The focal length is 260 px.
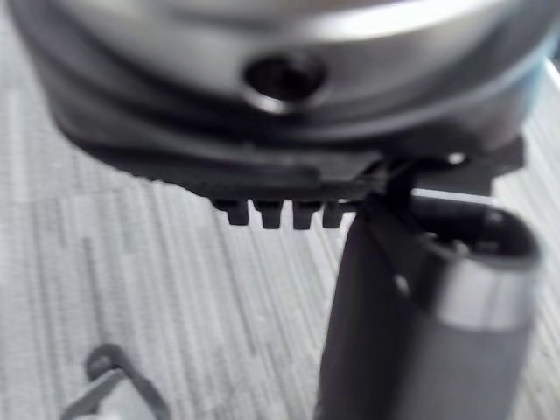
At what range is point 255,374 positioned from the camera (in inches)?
21.37

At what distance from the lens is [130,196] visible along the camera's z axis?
21.97 inches

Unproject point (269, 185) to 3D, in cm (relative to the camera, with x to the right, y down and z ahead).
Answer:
(-0.6, -1.1, 7.1)

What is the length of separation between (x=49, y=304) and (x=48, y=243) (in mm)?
111

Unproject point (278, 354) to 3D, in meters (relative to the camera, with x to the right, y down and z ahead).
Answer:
(-0.030, 0.281, 0.570)

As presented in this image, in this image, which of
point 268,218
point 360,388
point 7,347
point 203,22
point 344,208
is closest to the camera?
point 203,22

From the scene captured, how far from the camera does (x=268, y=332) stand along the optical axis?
1.886ft

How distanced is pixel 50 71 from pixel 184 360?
0.57 metres

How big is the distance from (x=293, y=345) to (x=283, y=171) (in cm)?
59.4

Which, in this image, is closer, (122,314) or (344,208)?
(344,208)

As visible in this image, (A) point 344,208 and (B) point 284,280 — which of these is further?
(B) point 284,280

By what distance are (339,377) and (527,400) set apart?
1078 mm

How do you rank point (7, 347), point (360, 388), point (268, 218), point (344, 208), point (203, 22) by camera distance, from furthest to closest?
point (7, 347)
point (268, 218)
point (344, 208)
point (360, 388)
point (203, 22)

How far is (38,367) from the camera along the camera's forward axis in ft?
1.42

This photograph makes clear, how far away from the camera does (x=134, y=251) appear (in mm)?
531

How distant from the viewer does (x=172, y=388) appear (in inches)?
19.27

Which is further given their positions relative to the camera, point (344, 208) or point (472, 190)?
point (344, 208)

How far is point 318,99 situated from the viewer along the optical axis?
48mm

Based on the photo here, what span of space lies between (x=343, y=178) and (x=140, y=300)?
56.4 cm

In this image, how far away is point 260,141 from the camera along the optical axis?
53mm

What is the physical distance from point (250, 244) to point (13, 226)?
0.44 m

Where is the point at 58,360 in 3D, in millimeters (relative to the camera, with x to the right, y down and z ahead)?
(-405, 231, 445)

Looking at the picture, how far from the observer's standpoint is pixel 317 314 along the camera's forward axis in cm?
62.5
